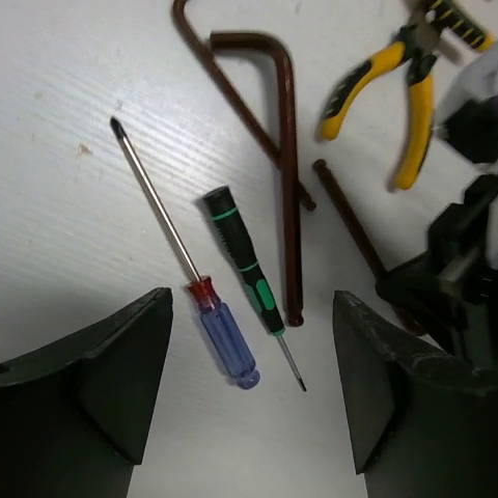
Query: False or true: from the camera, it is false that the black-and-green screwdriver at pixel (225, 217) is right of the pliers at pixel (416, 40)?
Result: true
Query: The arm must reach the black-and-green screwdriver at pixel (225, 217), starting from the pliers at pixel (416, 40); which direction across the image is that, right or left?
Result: left
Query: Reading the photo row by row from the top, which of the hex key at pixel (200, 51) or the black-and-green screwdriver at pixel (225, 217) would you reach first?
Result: the hex key
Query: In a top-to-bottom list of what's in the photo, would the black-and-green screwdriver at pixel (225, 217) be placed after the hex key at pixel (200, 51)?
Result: yes
